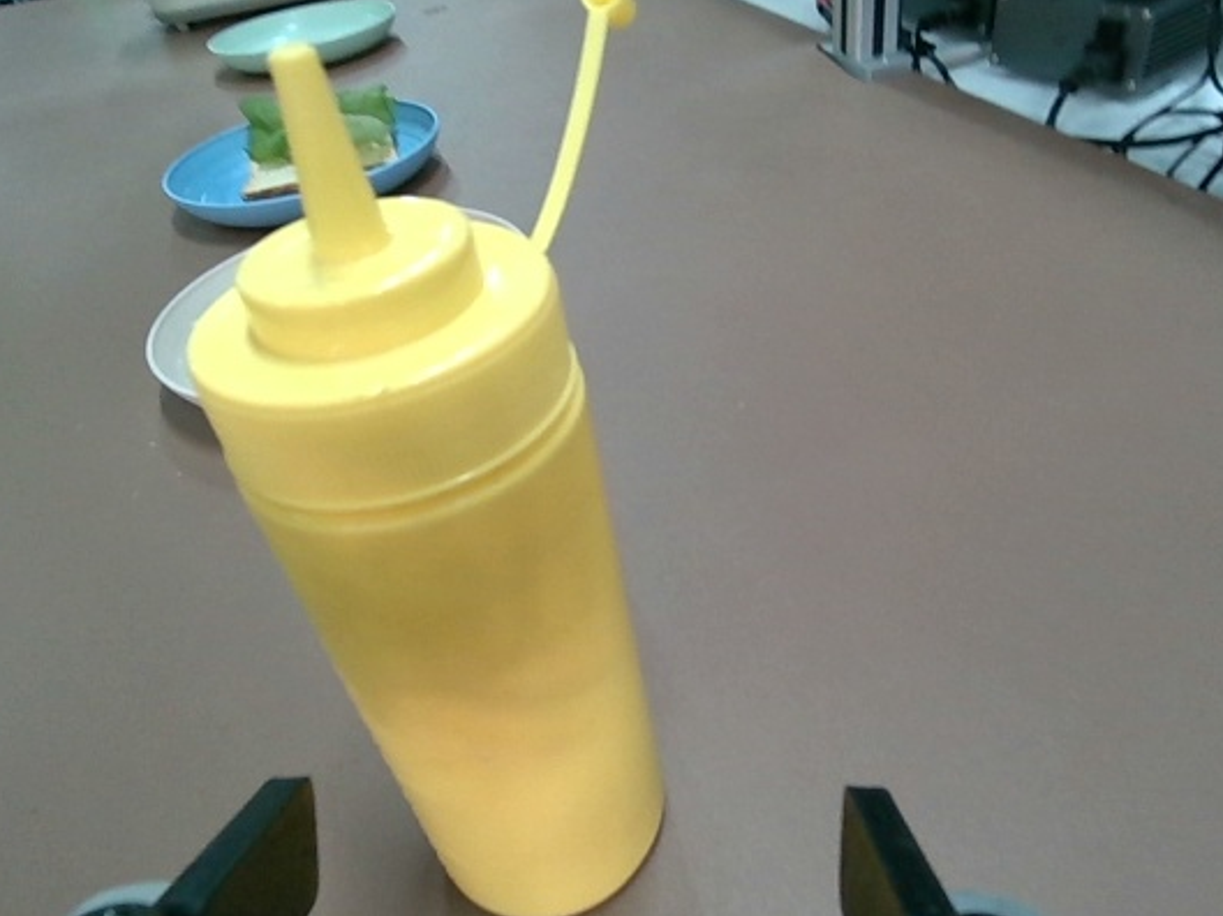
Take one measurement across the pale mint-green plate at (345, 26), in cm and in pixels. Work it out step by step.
Actual size: about 19.6 cm
Opposite edges: (211, 51), (392, 21)
Apparent size = sqrt((392 - 211)^2 + (51 - 21)^2) = 183 px
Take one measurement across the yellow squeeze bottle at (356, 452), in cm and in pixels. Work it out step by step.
Actual size: about 5.9 cm
Opposite edges: (226, 457), (593, 443)
Apparent size = sqrt((593 - 226)^2 + (457 - 443)^2) = 367 px
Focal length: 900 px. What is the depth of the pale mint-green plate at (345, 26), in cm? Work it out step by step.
Depth = focal length * actual size / apparent size = 900 * 19.6 / 183 = 96.4 cm
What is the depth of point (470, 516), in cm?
14.0
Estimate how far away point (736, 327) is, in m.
0.433
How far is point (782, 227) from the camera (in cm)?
51.1
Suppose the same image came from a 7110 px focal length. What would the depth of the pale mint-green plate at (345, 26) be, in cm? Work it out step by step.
Depth = focal length * actual size / apparent size = 7110 * 19.6 / 183 = 761.5 cm
